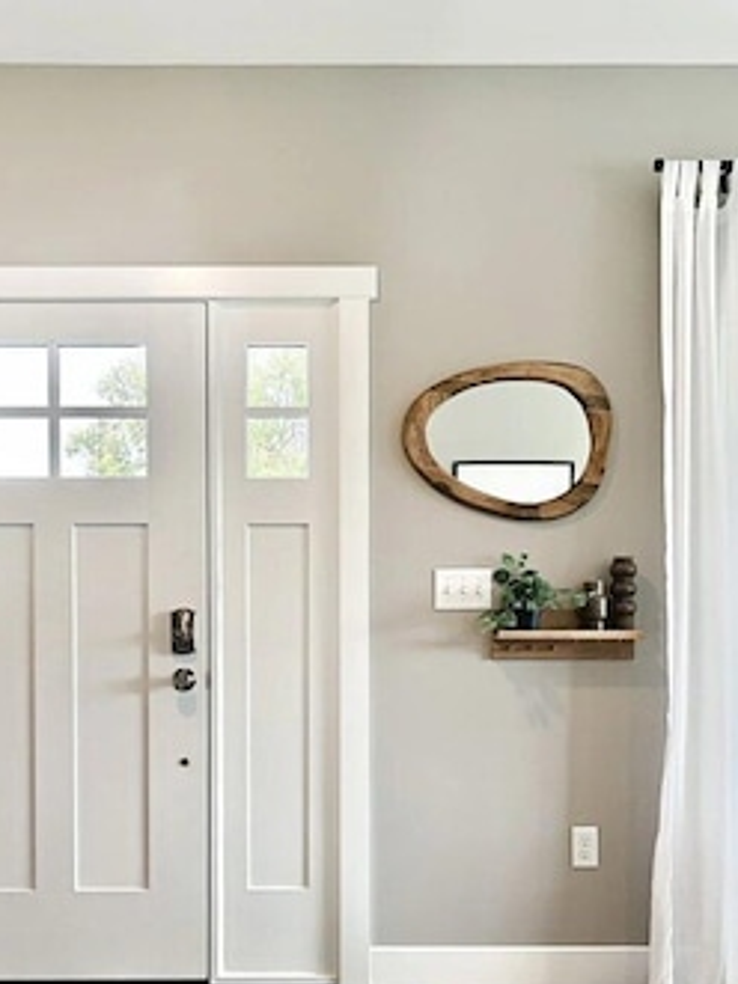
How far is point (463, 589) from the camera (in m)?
3.578
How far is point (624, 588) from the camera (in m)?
3.518
